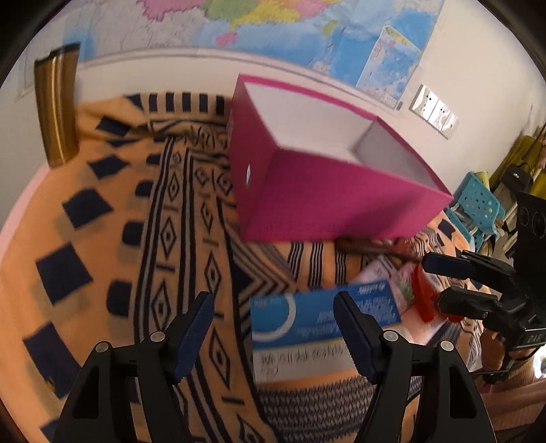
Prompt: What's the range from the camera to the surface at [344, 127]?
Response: I'd say 358 millimeters.

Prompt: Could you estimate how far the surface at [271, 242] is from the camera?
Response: The depth is 204 millimeters.

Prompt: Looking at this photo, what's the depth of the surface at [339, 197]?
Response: Maybe 170 millimeters.

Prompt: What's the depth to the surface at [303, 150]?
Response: It's 126 millimeters away.

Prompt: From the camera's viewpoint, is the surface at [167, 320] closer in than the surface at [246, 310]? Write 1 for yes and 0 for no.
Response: 1

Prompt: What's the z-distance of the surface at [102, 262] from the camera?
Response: Close to 137 millimeters.

